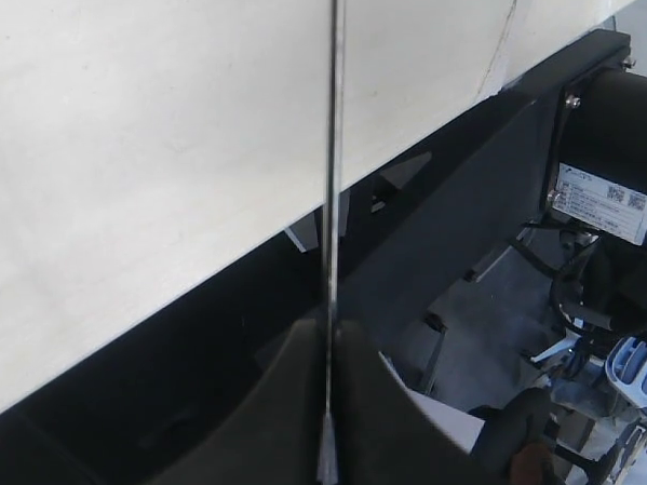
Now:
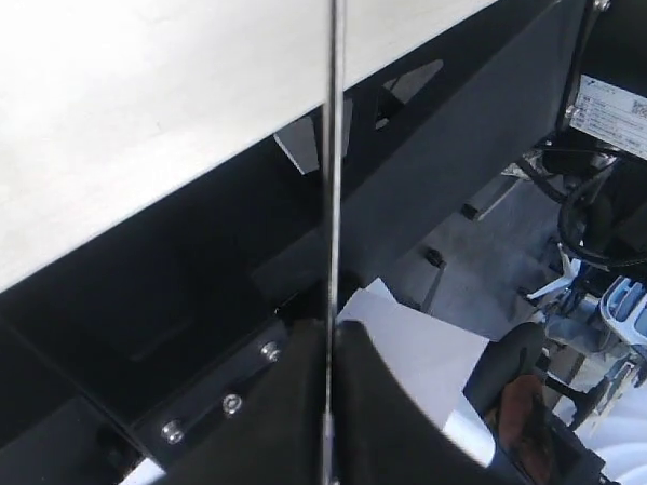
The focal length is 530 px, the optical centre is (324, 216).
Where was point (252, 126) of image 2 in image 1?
[261, 228]
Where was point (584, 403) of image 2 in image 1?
[596, 472]
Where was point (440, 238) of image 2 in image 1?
[439, 302]
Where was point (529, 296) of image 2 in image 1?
[533, 359]
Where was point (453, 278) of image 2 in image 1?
[454, 342]
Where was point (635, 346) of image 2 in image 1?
[644, 409]
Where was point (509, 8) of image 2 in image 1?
[488, 108]
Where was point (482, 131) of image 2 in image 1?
[471, 214]
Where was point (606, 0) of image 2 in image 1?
[576, 99]
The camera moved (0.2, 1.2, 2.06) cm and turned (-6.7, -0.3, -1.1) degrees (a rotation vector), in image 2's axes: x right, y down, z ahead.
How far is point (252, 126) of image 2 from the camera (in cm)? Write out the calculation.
In image 1: (261, 228)
Lens distortion: small
Corrected for the turn = (261, 228) rotated by (6.7, 0.3, 1.1) degrees = (264, 165)
Parallax in y = 165 - 126 = 39 px
Pixels from centre = 165 - 216 = -51 px
Depth = (focal length · move down - pixels from centre · move ahead) / parallax = (530 · 1.2 - (-51) · 2.06) / 39 = (636 - (-105.06)) / 39 = 741.06 / 39 = 19.0 cm
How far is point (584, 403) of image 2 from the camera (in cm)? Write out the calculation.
In image 1: (596, 472)
Lens distortion: small
Corrected for the turn = (596, 472) rotated by (6.7, 0.3, 1.1) degrees = (582, 405)
Parallax in x = 582 - 584 = -2 px, too small to triangulate
Depth ≈ 181.3 cm
